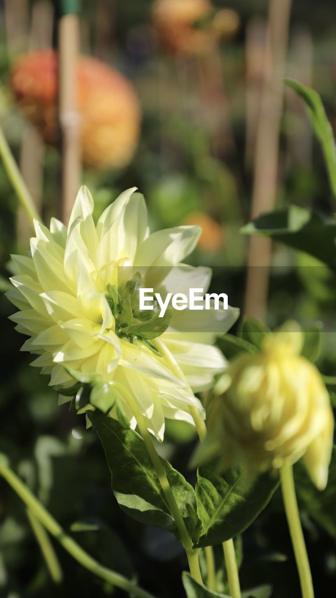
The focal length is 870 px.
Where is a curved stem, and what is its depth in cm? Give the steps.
Location: (157, 466)
Opposite edges: (118, 382), (191, 550)
Span in the image = sqrt((191 - 118)**2 + (550 - 382)**2) = 183 px
True span ~ 8.6 cm
Distance from the camera = focal length * true span / span in the image = 870 * 8.6 / 183 = 40.9 cm
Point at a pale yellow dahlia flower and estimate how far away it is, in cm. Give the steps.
Location: (100, 297)
Opposite edges: (52, 218), (192, 421)
Span in the image = sqrt((192 - 52)**2 + (421 - 218)**2) = 247 px
True span ~ 11.8 cm
Distance from the camera = focal length * true span / span in the image = 870 * 11.8 / 247 = 41.6 cm
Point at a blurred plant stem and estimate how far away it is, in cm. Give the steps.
Location: (201, 435)
Opposite edges: (158, 338), (237, 597)
Span in the image = sqrt((237 - 158)**2 + (597 - 338)**2) = 271 px
True span ~ 13.4 cm
Distance from the camera = focal length * true span / span in the image = 870 * 13.4 / 271 = 43.0 cm
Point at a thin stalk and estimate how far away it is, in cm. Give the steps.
Location: (69, 110)
Opposite edges: (67, 221), (69, 13)
Span in the image = sqrt((69 - 67)**2 + (221 - 13)**2) = 208 px
True span ~ 16.3 cm
Distance from the camera = focal length * true span / span in the image = 870 * 16.3 / 208 = 68.2 cm
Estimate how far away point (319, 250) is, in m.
0.528
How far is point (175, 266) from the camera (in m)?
0.449
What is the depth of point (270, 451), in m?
0.352
